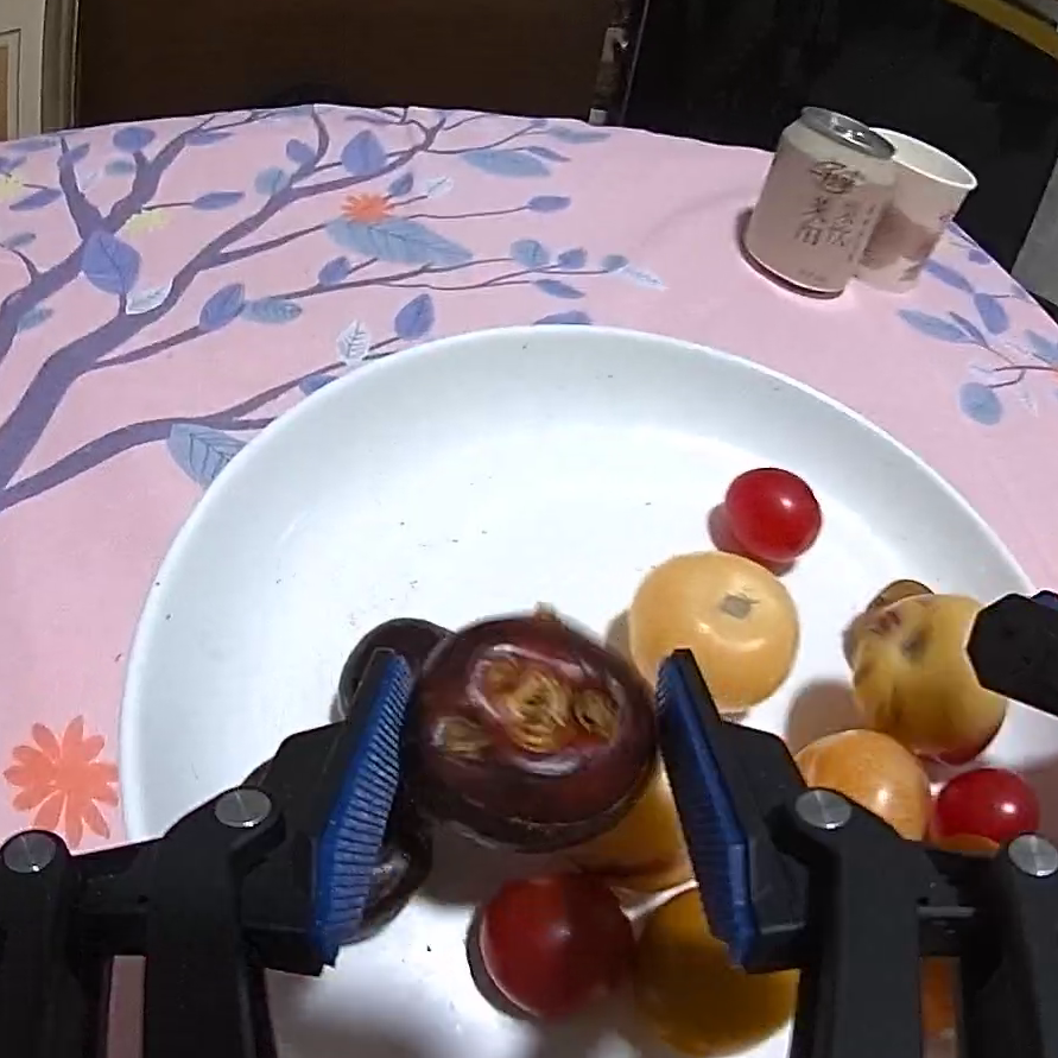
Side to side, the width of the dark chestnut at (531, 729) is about 0.038 m.
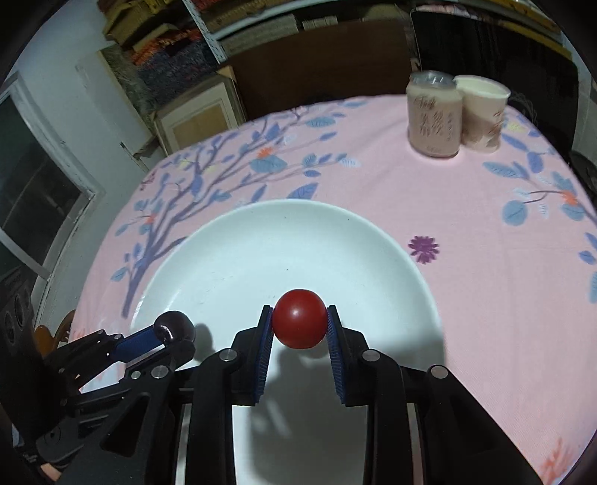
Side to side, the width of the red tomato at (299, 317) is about 0.027 m.
